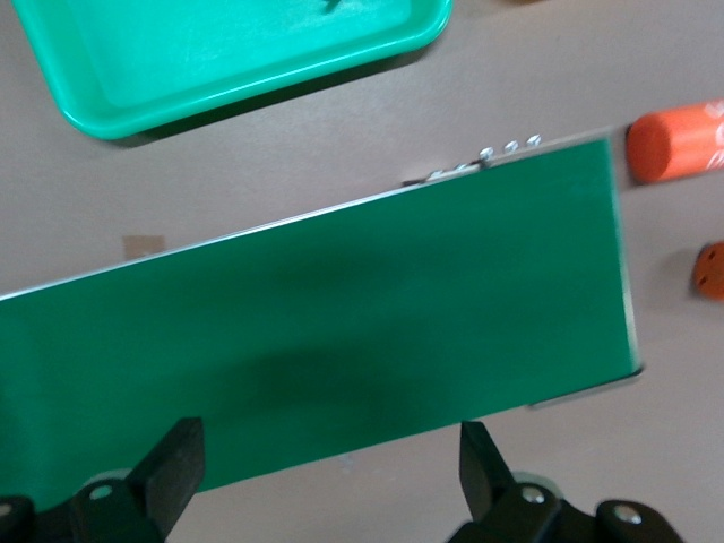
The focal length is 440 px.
The point at (295, 164) lies at roughly 305 mm from the camera.
The point at (351, 36) lies at roughly 288 mm from the camera.
The point at (226, 147) lies at roughly 300 mm from the camera.
The point at (347, 287) lies at roughly 252 mm from the camera.
The point at (153, 149) lies at roughly 297 mm from the camera.
The point at (264, 162) lies at roughly 303 mm from the camera.
